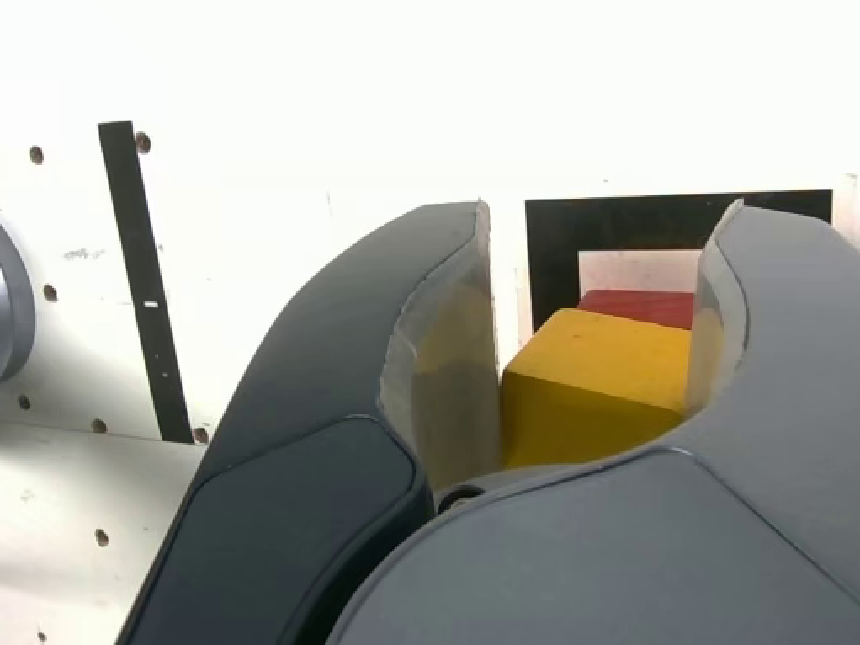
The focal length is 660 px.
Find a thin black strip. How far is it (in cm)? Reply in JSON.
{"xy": [115, 133], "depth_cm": 28.3}
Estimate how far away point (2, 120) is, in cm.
30.2
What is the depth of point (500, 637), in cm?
5.1
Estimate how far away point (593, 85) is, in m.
0.215
